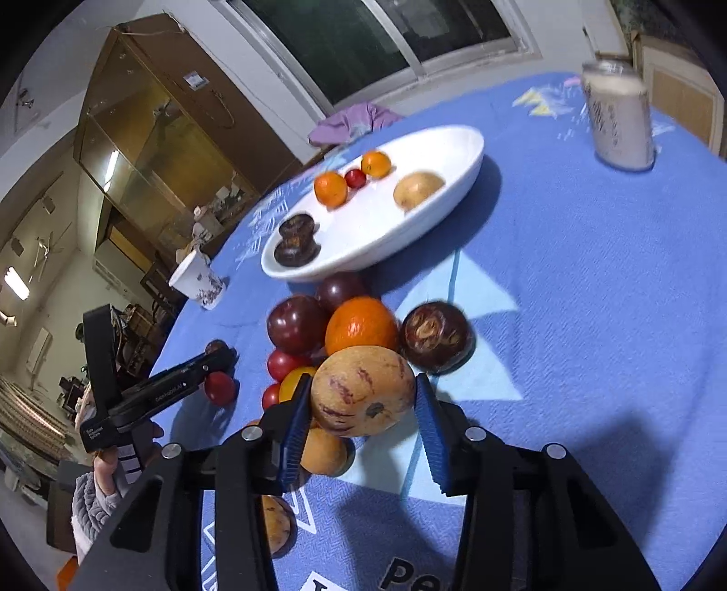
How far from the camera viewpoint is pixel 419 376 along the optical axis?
0.12 meters

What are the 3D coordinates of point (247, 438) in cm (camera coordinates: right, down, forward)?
(-3.6, 3.9, 7.3)

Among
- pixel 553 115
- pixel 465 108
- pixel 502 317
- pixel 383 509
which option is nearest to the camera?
pixel 383 509

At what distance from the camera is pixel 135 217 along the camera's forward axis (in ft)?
4.66

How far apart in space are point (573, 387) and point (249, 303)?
0.34 m

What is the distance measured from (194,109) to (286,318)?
4.248 ft

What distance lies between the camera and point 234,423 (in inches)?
8.40

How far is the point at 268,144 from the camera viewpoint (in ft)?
3.99

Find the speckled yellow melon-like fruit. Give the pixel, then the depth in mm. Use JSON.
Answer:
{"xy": [361, 391], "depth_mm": 102}

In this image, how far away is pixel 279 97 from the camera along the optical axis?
1084 mm

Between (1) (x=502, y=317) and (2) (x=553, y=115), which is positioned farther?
(2) (x=553, y=115)

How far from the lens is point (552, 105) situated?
23.8 cm

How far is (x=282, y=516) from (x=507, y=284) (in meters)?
0.19

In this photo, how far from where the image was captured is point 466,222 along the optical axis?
205 mm

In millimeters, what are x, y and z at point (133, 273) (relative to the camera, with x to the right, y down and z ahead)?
(-3713, -587, 3313)

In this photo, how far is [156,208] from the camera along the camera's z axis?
135.9cm

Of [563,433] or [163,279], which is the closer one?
[563,433]

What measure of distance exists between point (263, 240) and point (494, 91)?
20.15 inches
